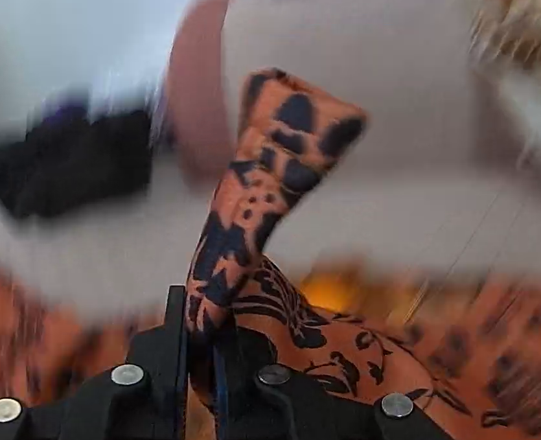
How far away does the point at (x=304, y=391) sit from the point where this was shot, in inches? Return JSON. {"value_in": 2.9}
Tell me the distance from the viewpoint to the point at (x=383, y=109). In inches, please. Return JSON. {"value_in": 17.8}
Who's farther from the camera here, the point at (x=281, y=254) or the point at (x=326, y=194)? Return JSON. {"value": "point at (x=326, y=194)"}
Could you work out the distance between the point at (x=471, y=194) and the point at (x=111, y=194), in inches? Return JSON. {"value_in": 17.4}
